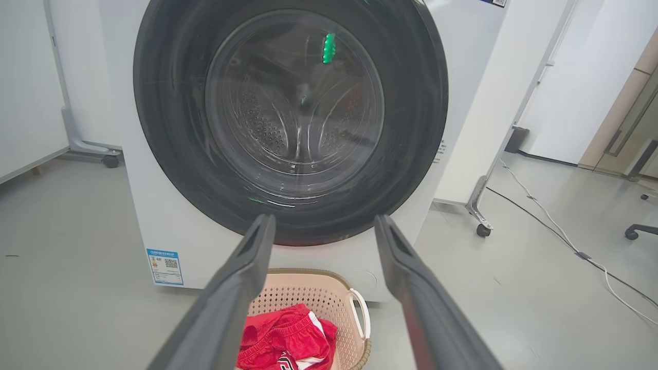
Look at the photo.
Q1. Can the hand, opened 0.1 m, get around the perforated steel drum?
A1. No

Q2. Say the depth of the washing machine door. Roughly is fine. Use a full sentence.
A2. From where the picture was taken, the washing machine door is about 0.45 m away.

